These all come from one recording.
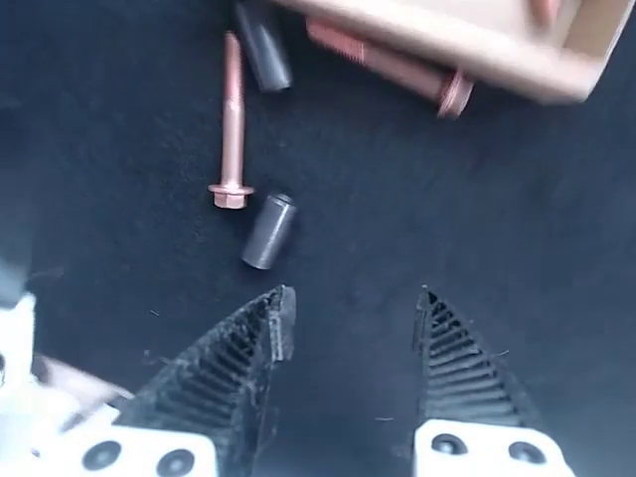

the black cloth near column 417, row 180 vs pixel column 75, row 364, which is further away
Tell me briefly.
Probably pixel column 75, row 364.
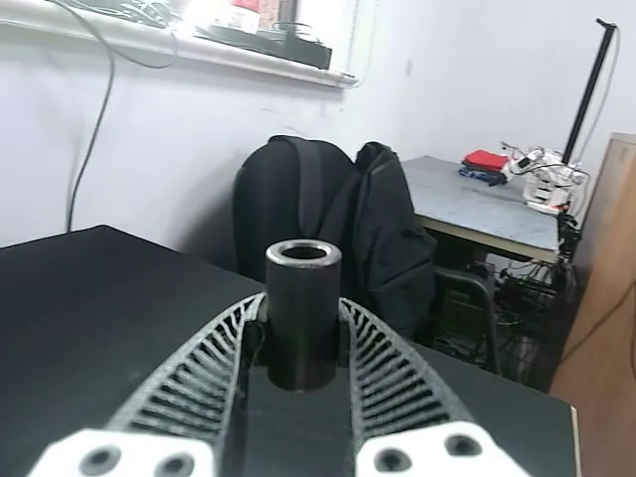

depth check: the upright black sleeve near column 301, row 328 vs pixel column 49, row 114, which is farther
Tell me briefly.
The more distant is pixel column 49, row 114.
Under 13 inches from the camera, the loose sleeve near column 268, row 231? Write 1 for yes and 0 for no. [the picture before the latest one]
1
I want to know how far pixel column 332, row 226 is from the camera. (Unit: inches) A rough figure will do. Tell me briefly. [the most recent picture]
About 34 inches from the camera.
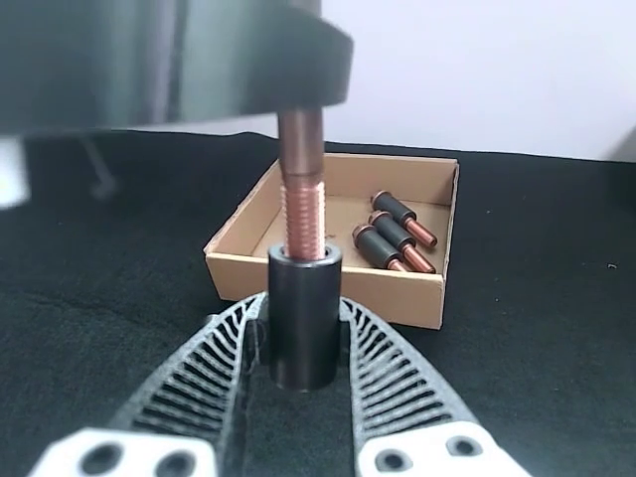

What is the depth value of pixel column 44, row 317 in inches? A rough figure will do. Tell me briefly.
It's roughly 13 inches from the lens.
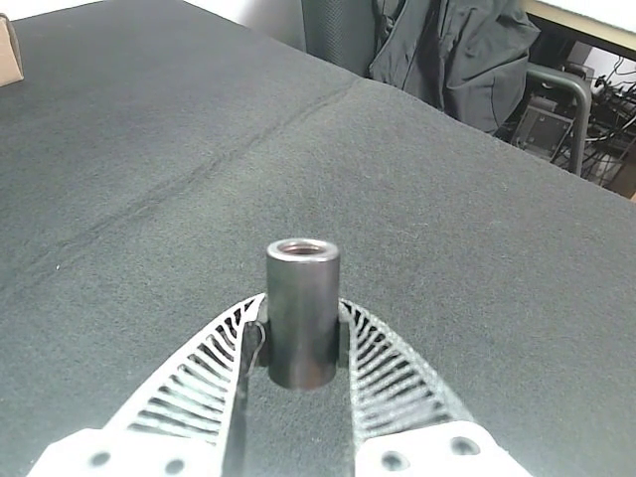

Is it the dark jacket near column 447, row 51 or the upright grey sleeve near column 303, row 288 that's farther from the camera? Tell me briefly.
The dark jacket is more distant.
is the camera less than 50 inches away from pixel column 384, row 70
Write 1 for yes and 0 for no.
1
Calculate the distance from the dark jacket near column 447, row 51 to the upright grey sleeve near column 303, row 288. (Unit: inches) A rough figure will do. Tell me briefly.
They're about 30 inches apart.
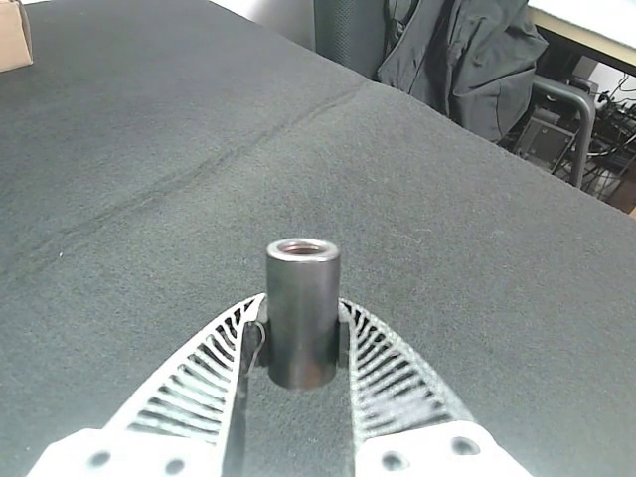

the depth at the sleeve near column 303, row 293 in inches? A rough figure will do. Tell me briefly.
The depth is 5 inches.
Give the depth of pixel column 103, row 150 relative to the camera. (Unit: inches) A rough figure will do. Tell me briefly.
Somewhere near 13 inches.
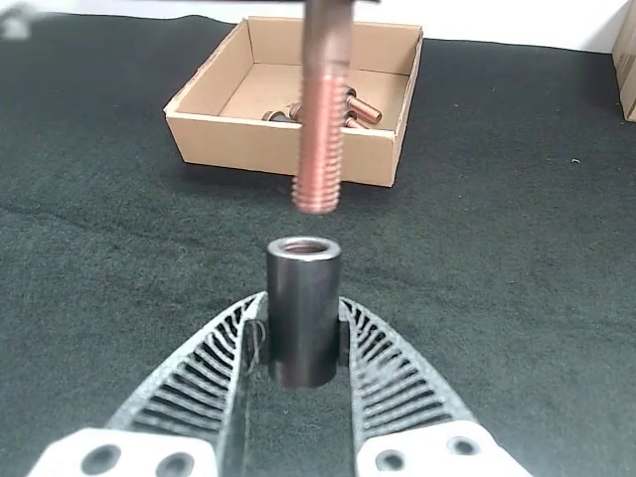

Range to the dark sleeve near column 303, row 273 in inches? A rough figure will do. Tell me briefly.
About 4 inches from the camera.
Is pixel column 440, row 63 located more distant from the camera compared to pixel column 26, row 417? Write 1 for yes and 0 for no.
1
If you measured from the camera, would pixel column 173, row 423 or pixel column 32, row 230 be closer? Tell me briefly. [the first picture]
Pixel column 173, row 423, by the look of it.
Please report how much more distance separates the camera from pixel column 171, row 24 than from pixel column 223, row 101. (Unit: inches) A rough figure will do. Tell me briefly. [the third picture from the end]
4 inches, approximately.
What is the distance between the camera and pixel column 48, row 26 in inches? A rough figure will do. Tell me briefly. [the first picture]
The depth is 8 inches.
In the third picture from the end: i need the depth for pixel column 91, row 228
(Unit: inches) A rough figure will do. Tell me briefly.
Maybe 12 inches.
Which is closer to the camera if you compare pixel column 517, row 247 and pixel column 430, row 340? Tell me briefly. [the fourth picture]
Pixel column 430, row 340.
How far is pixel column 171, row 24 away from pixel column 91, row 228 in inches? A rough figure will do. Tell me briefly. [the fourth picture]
About 13 inches, straight-line.
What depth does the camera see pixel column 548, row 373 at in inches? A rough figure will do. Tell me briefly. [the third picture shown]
10 inches, roughly.
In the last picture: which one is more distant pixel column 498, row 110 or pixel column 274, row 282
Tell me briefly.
That's pixel column 498, row 110.
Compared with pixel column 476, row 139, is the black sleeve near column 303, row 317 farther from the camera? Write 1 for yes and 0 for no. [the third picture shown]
0
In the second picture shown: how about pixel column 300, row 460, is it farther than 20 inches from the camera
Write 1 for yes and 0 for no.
0
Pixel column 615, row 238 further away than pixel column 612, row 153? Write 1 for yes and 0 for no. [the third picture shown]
0
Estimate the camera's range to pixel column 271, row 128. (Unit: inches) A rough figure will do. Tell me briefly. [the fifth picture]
Estimated at 16 inches.
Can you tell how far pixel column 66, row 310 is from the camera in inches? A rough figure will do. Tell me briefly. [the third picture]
I'd say 13 inches.
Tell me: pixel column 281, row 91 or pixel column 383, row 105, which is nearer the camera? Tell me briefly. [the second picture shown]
Pixel column 281, row 91 is closest.
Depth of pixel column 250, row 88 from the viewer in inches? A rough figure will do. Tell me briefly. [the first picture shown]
The depth is 8 inches.
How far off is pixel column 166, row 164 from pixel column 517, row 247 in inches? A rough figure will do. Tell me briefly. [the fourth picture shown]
Around 11 inches, point to point.
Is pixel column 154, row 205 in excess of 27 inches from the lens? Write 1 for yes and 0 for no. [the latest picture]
0
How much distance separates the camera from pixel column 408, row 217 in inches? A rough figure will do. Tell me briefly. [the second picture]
Roughly 38 inches from the viewpoint.
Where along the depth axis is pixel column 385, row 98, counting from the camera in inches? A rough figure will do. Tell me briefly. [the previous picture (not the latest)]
Somewhere near 18 inches.
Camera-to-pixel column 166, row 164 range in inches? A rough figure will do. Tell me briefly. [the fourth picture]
About 14 inches.
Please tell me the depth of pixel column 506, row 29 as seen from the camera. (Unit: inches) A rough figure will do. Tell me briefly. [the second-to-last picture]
Looks like 32 inches.
